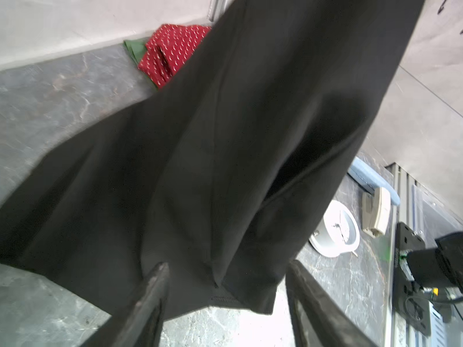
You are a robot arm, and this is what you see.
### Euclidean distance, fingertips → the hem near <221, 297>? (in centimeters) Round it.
Approx. 19 cm

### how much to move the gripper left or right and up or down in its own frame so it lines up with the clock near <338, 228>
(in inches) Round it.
Right 8 in; down 6 in

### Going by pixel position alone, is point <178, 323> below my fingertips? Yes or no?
Yes

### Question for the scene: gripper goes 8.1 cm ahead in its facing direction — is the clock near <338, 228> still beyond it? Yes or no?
Yes

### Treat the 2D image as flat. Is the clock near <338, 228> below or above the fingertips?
Above

